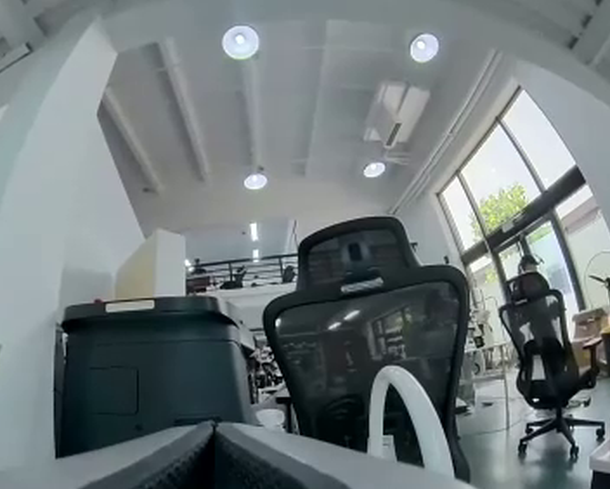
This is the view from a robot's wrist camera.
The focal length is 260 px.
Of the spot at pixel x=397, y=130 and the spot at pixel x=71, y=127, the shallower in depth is the spot at pixel x=71, y=127.
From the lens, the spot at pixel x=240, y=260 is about 654 cm away.
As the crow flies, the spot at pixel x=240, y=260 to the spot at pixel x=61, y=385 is 612 cm.
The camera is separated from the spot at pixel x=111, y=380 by 47 cm.
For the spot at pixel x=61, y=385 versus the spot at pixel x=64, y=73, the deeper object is the spot at pixel x=64, y=73.
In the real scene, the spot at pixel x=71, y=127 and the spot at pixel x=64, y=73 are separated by 20 cm, point to point.
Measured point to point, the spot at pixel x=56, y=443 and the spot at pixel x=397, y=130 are 608 cm apart.
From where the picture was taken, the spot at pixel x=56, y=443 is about 36 cm away.
